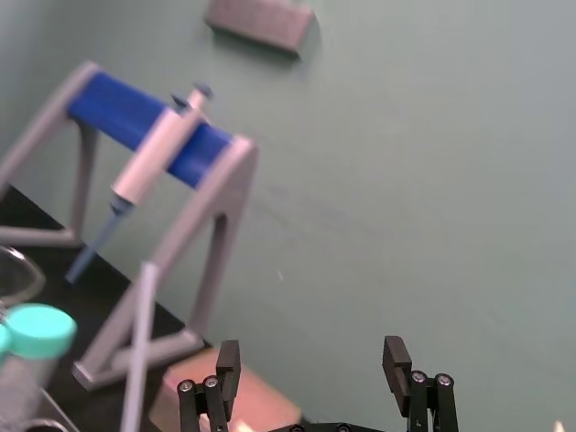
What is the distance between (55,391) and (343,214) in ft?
1.78

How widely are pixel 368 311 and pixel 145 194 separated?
0.48m

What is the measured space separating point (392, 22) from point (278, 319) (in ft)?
2.12

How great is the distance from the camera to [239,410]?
32.2 cm

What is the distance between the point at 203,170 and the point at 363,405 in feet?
1.84

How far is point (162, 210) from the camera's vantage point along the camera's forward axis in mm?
894

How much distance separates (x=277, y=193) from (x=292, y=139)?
121 millimetres

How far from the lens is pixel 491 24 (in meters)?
0.65

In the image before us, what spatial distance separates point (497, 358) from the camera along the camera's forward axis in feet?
1.97

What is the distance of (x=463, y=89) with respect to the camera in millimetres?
657

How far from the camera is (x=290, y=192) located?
30.37 inches

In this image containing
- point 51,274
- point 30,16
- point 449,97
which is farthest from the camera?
point 30,16

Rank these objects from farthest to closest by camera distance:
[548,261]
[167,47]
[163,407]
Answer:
[167,47] > [548,261] > [163,407]

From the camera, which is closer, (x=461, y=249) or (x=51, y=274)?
(x=51, y=274)

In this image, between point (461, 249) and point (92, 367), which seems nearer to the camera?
point (92, 367)

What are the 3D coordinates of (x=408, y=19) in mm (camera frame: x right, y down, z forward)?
(235, -383, 702)

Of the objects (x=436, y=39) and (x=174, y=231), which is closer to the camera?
(x=174, y=231)

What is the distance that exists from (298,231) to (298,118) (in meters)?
0.24

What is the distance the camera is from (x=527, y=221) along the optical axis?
1.977 ft

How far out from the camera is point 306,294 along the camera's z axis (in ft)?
2.43

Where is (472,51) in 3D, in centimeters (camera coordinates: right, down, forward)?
(33.6, -30.1, 65.6)

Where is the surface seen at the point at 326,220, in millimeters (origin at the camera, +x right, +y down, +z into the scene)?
(78, 9, 737)

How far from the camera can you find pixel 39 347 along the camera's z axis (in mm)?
195
